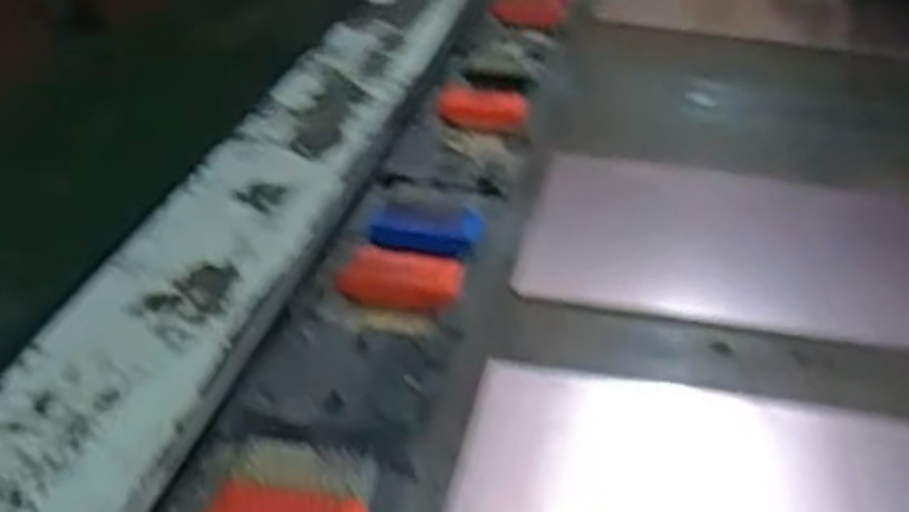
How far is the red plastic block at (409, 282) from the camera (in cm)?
112.6
